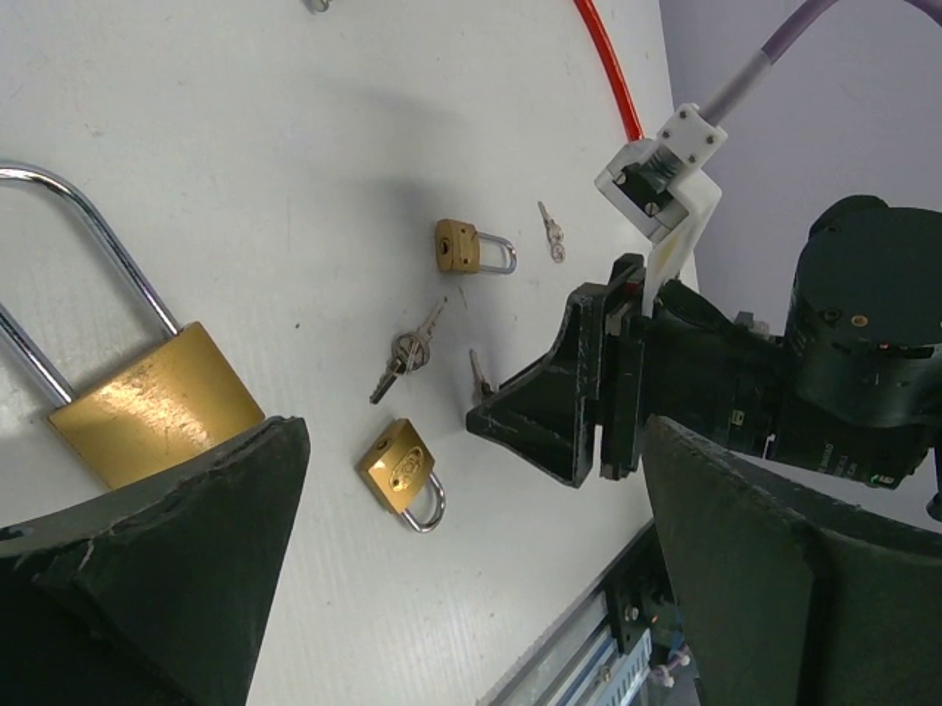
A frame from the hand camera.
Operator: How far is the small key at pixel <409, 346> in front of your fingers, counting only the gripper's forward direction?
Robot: 11.8 centimeters
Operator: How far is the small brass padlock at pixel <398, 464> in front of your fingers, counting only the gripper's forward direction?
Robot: 5.7 centimeters
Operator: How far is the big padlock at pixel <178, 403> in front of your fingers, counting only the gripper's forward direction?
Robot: 3.0 centimeters
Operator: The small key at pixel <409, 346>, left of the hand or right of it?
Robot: left
